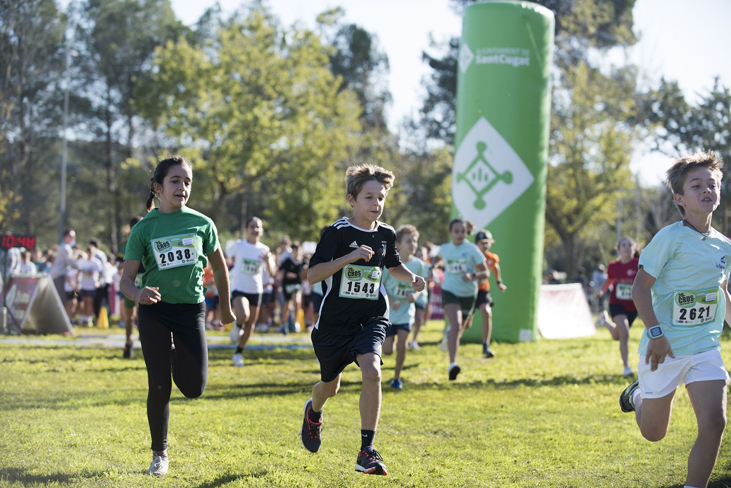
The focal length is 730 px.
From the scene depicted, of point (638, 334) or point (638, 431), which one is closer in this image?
point (638, 431)

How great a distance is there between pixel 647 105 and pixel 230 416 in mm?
32911

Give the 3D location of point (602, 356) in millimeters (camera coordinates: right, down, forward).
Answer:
(4462, 2113, 13727)

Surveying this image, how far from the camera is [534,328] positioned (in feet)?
52.4

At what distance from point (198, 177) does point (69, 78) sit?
15.9 metres

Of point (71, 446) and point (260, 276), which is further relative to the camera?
point (260, 276)

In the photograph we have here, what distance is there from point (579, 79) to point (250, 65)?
15.0 metres

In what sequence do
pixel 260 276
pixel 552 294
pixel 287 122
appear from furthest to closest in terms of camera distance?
pixel 287 122, pixel 552 294, pixel 260 276

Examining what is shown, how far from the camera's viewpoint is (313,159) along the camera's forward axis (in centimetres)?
3331

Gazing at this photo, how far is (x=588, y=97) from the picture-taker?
33.6 metres

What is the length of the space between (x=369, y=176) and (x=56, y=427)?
3.56m

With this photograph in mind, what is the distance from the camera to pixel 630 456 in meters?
5.83

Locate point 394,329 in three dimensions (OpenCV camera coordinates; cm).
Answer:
(38, 109, 930)

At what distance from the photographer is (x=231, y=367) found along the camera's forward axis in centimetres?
1091

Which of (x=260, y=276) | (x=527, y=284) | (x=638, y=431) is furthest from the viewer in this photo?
(x=527, y=284)

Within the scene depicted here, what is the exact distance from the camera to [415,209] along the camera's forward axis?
1694 inches

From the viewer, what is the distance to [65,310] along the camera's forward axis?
1664cm

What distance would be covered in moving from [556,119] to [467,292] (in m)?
25.5

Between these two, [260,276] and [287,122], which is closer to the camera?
[260,276]

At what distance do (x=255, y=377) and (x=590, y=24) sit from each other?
30.6 meters

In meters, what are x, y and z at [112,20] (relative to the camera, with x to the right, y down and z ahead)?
(-15.04, -13.27, 43.34)

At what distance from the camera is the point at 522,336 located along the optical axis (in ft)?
51.6

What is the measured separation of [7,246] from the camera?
15398mm
